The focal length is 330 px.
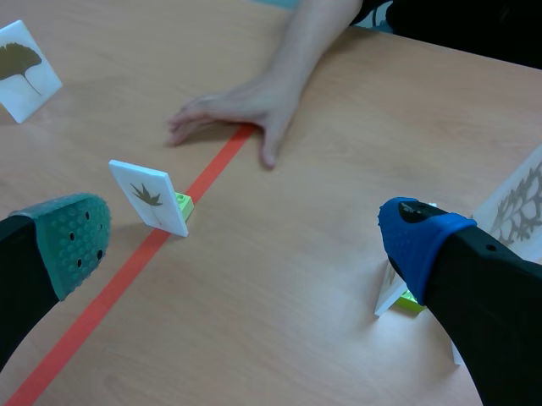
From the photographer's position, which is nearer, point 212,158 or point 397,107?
point 212,158

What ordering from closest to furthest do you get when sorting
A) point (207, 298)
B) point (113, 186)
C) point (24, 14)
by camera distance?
point (207, 298), point (113, 186), point (24, 14)

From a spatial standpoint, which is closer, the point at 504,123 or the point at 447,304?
the point at 447,304

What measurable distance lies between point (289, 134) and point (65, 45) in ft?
1.44

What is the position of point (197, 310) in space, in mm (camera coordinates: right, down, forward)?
(-73, 102, 308)

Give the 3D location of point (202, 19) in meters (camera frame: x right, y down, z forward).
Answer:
(-0.134, -0.334, 0.600)

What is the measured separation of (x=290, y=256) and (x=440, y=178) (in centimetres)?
20.8

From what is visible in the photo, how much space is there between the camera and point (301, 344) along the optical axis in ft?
0.95

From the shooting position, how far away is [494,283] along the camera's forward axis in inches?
2.72

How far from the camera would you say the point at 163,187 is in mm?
286

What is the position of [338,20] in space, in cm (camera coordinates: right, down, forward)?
(8.5, -24.9, 45.2)

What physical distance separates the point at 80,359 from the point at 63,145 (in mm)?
276

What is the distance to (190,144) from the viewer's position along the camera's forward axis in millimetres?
425

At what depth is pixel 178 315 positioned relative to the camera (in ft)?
1.00

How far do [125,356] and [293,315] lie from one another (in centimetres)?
15.1

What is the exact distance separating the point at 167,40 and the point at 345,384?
1.879 feet

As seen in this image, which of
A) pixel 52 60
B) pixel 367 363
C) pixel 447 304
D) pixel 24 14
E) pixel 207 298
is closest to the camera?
pixel 447 304

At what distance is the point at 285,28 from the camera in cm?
57.9

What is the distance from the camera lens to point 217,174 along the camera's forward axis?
1.302ft

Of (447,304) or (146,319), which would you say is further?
(146,319)

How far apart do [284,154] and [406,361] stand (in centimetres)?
25.8

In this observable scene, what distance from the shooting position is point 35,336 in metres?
0.29

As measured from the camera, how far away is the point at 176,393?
0.27 m
